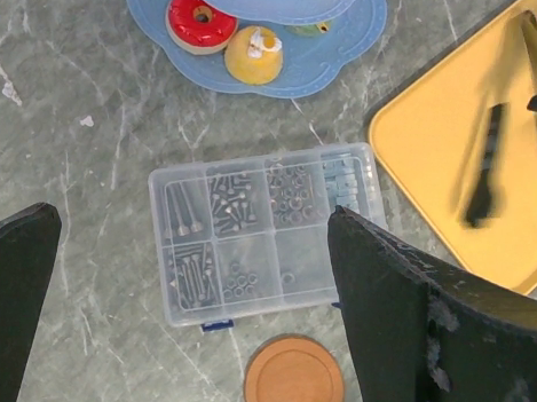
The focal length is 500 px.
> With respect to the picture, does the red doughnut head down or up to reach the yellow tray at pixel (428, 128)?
Down
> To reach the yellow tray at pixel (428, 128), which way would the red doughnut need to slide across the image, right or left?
Right
